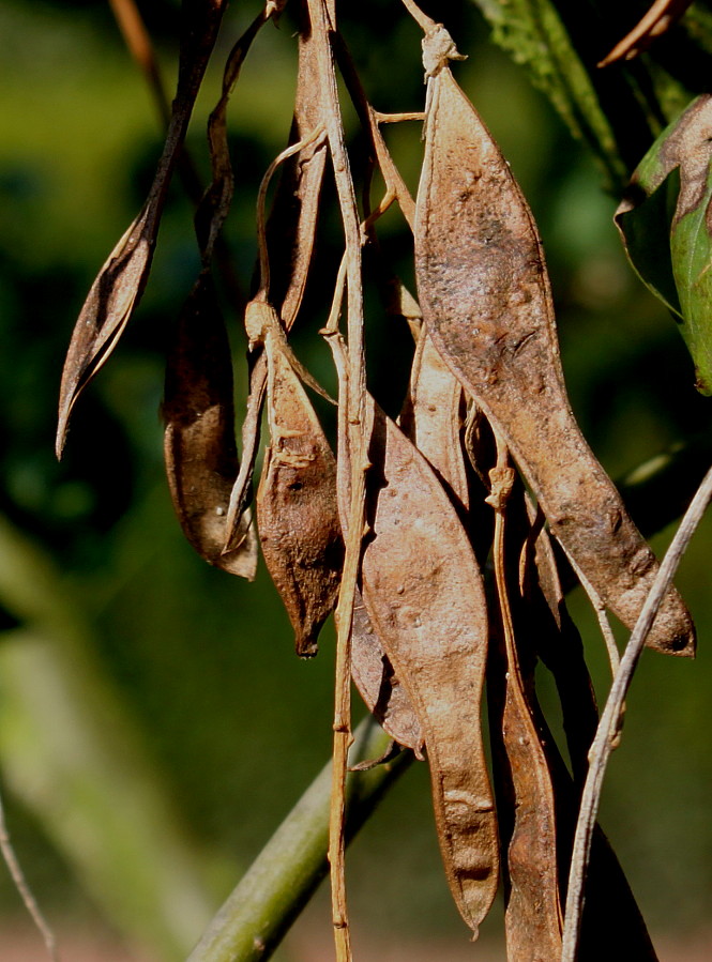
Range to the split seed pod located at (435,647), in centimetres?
20.4 cm
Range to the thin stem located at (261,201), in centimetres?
22.2 cm
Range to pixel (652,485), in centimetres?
28.7 cm
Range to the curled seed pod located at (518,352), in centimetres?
20.5 cm
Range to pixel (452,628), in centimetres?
20.3 cm
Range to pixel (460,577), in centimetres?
20.2 cm
